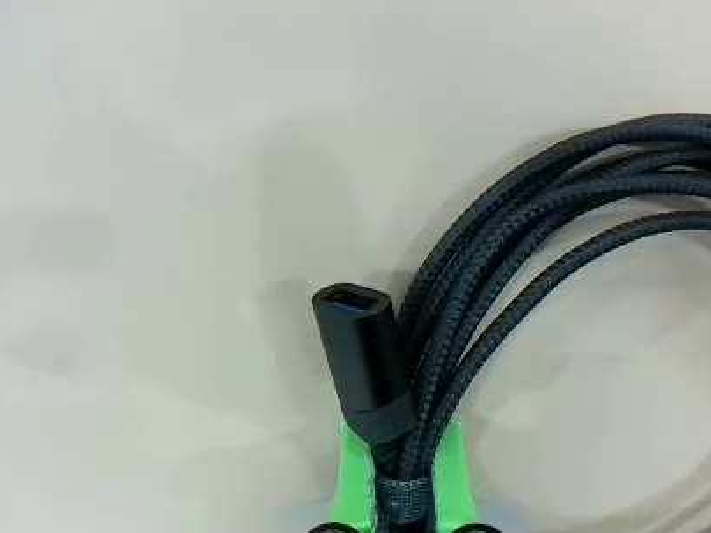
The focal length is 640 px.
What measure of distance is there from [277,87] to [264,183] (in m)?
0.022

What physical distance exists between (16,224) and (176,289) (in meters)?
0.046

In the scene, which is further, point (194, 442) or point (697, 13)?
point (194, 442)

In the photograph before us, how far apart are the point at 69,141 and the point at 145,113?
0.021 m

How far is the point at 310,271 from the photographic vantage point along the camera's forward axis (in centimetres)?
14.8

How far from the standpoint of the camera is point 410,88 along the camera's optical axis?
0.451 feet

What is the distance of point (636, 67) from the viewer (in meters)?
0.135

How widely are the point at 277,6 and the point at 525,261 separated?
81 millimetres

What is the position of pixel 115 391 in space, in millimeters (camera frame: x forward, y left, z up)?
(157, 63, -32)

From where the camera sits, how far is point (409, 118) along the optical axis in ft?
0.456

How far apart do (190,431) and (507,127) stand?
110mm

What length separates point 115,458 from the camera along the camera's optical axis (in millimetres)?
162

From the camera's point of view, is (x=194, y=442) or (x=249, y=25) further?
(x=194, y=442)

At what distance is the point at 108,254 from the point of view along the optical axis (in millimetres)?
147

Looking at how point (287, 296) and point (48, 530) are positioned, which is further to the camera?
point (48, 530)

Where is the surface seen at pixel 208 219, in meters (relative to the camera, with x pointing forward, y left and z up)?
(0.145, 0.034, 0.011)

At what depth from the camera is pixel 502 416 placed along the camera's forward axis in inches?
6.20

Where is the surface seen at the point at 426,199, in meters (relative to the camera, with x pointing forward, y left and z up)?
(0.144, -0.016, 0.015)

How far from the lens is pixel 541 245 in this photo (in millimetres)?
143

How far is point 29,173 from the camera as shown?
0.467 feet

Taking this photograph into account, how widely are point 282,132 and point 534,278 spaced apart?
0.067m
